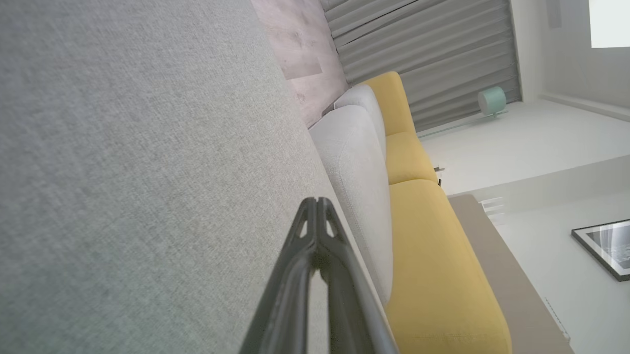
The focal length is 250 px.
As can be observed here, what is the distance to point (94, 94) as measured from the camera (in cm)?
11.6

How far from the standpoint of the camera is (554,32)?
8.438 feet

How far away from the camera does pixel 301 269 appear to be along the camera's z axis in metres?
0.07

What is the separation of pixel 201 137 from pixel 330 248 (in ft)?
0.44

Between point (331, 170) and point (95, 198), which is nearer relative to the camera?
point (95, 198)

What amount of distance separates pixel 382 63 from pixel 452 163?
1.73 meters

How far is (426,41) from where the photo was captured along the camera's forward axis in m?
3.08

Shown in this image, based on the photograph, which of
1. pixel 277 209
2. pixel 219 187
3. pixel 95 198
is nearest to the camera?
pixel 95 198

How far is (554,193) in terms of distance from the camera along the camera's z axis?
167.1 centimetres

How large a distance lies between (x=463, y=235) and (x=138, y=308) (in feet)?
4.25

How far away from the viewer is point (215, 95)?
19.6 centimetres

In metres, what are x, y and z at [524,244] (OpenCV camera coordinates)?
(1.342, 0.431, 1.527)

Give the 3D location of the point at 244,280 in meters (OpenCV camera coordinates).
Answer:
(-0.048, 0.071, 0.166)

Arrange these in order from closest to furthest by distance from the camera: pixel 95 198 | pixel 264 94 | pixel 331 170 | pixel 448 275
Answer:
1. pixel 95 198
2. pixel 264 94
3. pixel 331 170
4. pixel 448 275

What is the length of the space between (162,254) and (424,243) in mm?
1131

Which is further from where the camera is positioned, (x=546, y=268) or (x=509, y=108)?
(x=509, y=108)

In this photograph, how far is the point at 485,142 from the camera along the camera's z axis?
2.41 meters

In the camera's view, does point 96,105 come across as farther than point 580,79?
No

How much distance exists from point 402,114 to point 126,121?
284.4 centimetres

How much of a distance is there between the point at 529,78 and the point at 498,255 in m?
2.87

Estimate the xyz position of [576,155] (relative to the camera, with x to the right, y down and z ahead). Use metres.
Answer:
(1.873, -0.153, 1.694)

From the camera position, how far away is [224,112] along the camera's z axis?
200 mm

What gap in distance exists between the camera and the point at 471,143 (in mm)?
2507
